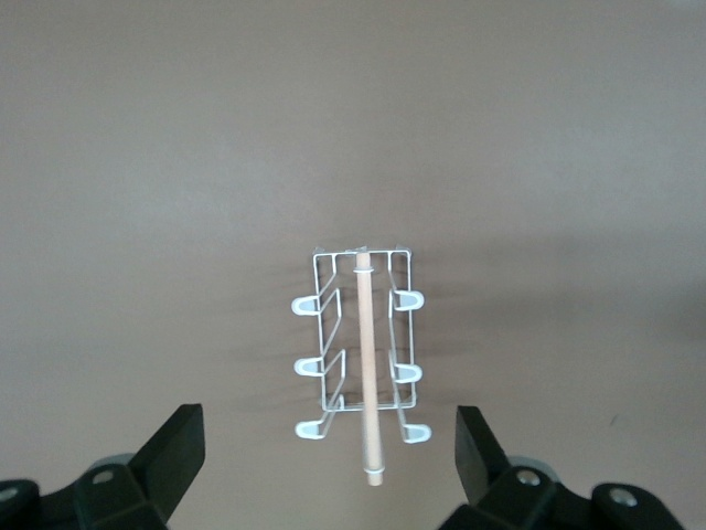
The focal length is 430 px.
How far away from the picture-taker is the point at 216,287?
0.607 meters

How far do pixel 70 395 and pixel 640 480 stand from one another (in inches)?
34.02

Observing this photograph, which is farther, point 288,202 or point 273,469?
point 273,469

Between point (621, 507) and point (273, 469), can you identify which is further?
point (273, 469)

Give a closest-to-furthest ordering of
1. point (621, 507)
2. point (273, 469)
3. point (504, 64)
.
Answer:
point (621, 507) → point (504, 64) → point (273, 469)

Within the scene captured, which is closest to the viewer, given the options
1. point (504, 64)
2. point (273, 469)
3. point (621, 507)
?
point (621, 507)

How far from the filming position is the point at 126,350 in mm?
620

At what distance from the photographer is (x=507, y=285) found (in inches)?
23.79

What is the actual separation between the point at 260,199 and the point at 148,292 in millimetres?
211

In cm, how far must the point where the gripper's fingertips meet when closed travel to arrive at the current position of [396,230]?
45.2

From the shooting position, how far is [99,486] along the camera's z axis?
0.101 meters

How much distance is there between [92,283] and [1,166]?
0.198 m

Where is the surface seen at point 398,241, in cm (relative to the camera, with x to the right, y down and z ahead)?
(5.9, -4.0, 59.7)

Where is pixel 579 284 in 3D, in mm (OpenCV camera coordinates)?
(317, 21, 604)

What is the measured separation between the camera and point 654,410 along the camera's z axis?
2.056ft

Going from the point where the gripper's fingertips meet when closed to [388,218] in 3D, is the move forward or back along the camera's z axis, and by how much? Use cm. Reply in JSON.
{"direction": "forward", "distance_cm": 42.9}

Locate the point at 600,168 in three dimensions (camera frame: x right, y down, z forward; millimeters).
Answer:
(335, -139, 583)

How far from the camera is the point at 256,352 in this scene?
0.619 metres

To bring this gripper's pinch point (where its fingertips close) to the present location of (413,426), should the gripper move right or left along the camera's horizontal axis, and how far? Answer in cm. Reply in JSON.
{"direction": "right", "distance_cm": 7.2}

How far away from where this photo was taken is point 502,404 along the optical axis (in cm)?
62.7

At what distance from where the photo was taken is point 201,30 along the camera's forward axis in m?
0.563

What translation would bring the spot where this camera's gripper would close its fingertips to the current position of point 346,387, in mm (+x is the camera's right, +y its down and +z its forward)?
(-4, 109, 460)

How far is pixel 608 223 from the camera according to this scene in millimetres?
592

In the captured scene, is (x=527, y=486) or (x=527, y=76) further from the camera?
(x=527, y=76)

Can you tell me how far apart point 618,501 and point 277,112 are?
0.574 metres

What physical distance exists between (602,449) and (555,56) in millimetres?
567

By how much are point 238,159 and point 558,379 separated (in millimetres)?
554
